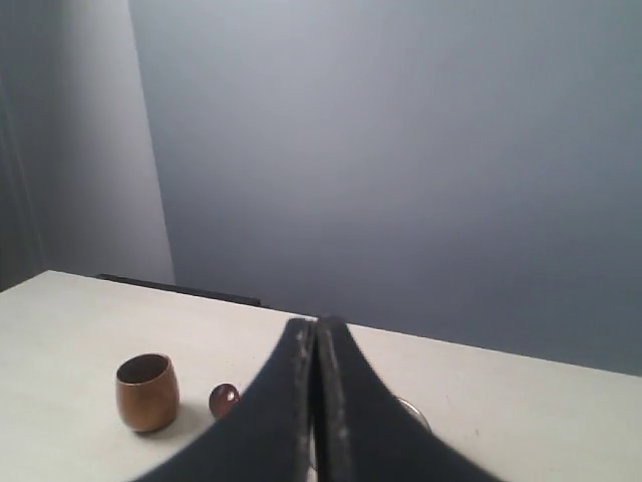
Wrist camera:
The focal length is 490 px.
the point at (x=349, y=106) camera range: 1.025 m
the point at (x=109, y=428) z-depth: 0.641 m
sensor-to-cup distance: 0.597 m
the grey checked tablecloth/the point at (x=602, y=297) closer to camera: Grey checked tablecloth not found
